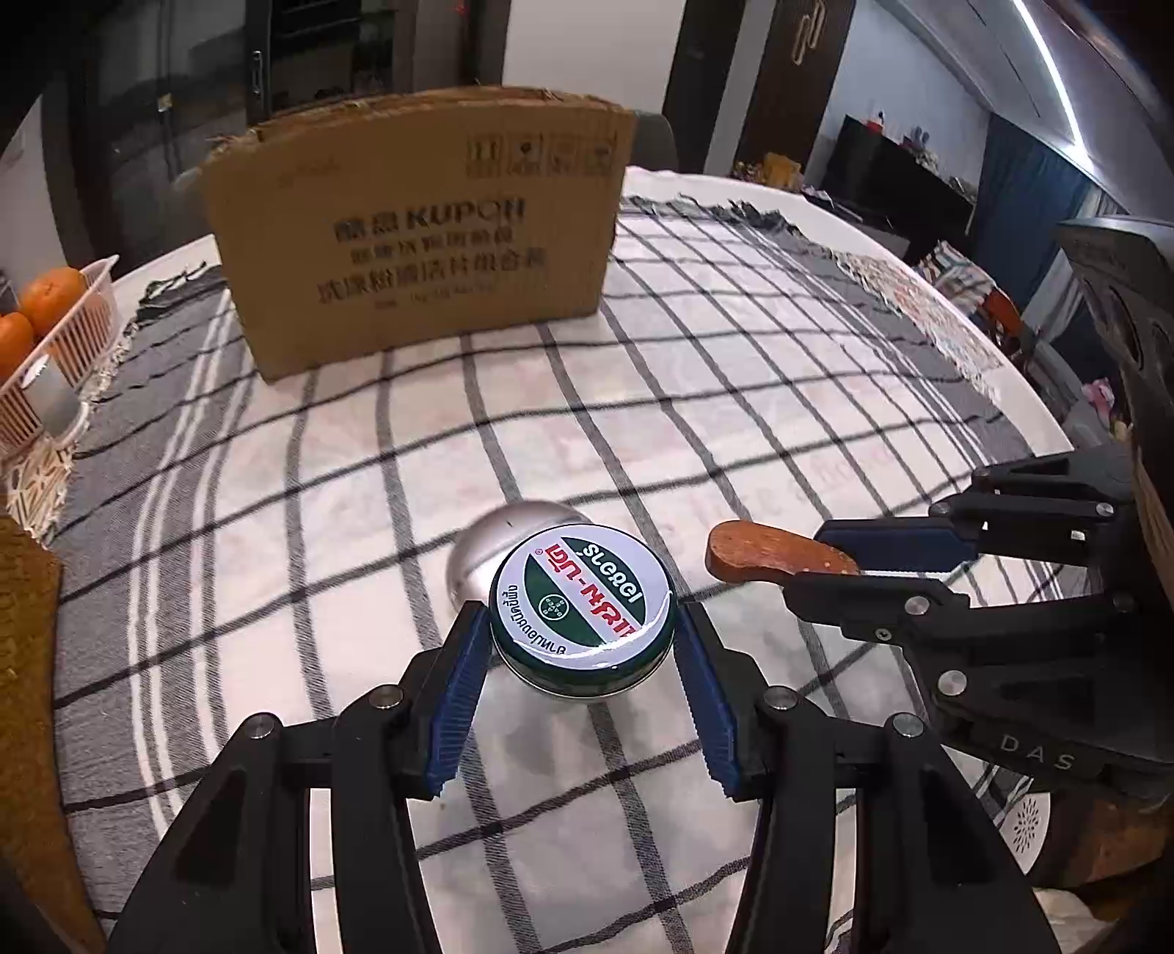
[request] Could you estimate how far the cardboard box at (381, 223) is from the camera? In m, please. Tell me briefly.
[reply] The camera is 0.181 meters from the cardboard box at (381, 223).
[request] Report the depth value at the round tin at (580, 601). In m, please. Tell me briefly.
[reply] Estimated at 0.109 meters.
[request] Width of the round tin at (580, 601) please. In m, please. Tell me briefly.
[reply] Looks like 0.045 meters.
[request] The cardboard box at (381, 223) to the round tin at (580, 601), how far? In m, please. Tell me briefly.
[reply] About 0.207 meters apart.
